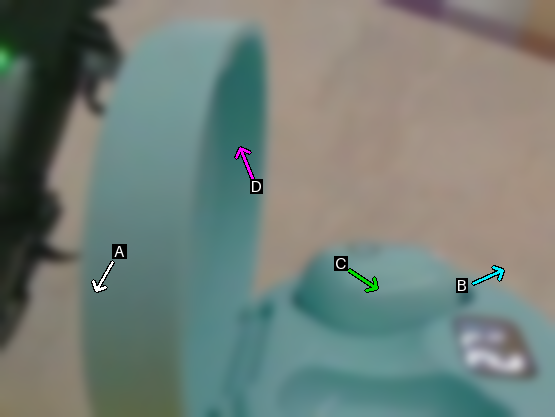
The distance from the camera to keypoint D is 10.3 cm.
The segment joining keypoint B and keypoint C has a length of 41.1 cm.
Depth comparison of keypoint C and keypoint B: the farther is keypoint B.
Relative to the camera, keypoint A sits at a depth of 6.4 cm.
